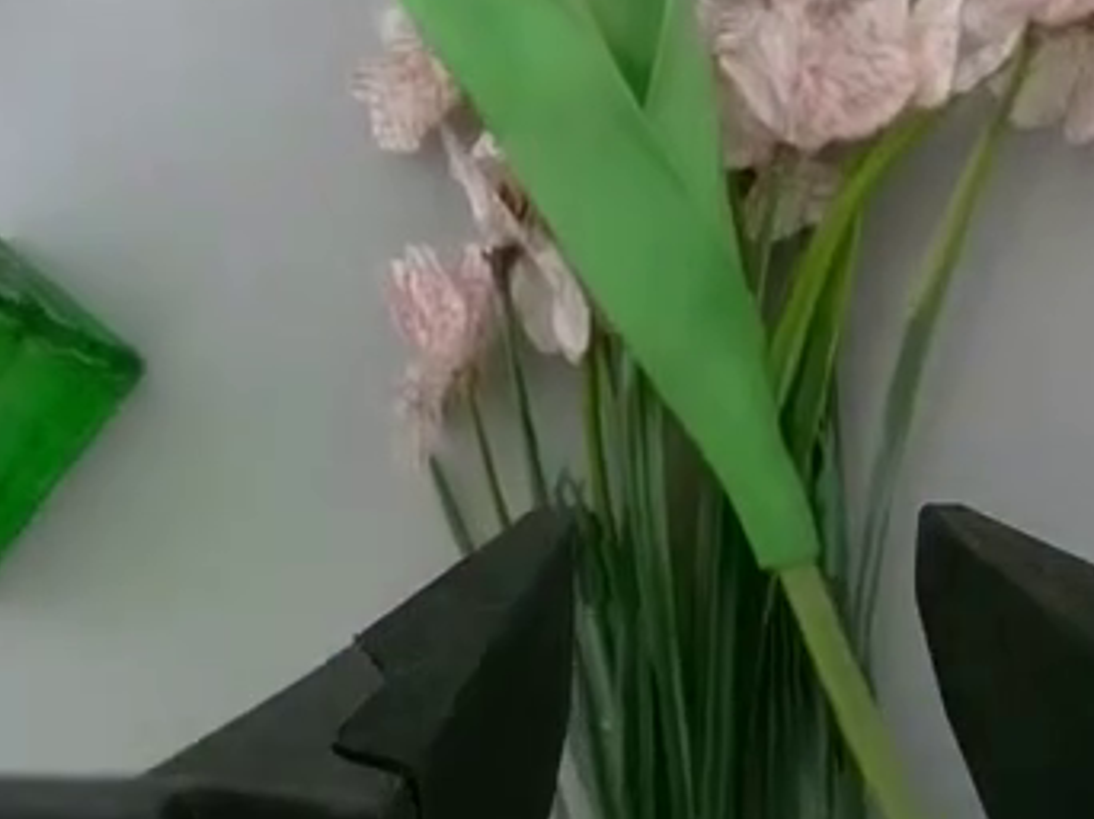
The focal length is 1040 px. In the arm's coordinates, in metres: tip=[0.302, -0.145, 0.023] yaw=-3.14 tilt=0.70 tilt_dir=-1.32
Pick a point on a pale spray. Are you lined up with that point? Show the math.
Pale spray: at (826, 68)
Going straight down, the gripper lands at: (753, 581)
Gap right in the picture ≈ 0.013 m
Gap up in the picture ≈ 0.067 m
Picture right, in the arm's axes = (cos(yaw), sin(yaw)) = (cos(-3.14), sin(-3.14)) = (-1.000, -0.002)
Picture up, in the arm's axes = (-sin(yaw), cos(yaw)) = (0.002, -1.000)
Move = gap right * picture right + gap up * picture up = 0.013 * (-1.000, -0.002) + 0.067 * (0.002, -1.000) = (-0.013, -0.067) m
Target = tip + move = (0.302, -0.145) + (-0.013, -0.067) = (0.289, -0.212) m
Length of the move = sqrt((-0.013)^2 + (-0.067)^2) = 0.068 m
Lined up (within 0.02 m)? 0.068 >= 0.02, so no
